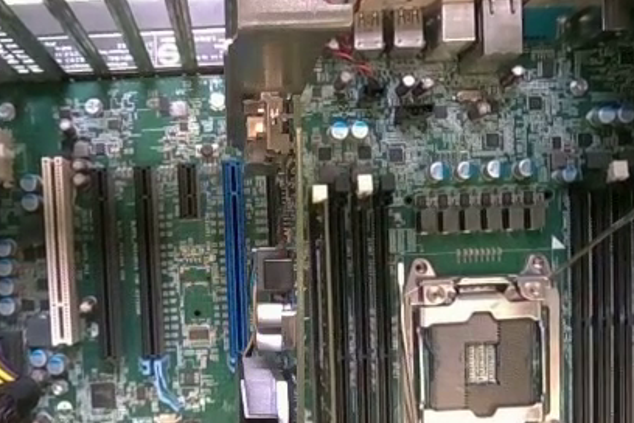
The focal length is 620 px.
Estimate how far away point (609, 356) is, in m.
0.29
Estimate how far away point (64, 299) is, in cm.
27.8
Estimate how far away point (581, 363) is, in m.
0.29
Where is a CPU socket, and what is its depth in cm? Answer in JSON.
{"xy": [479, 335], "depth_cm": 29.1}
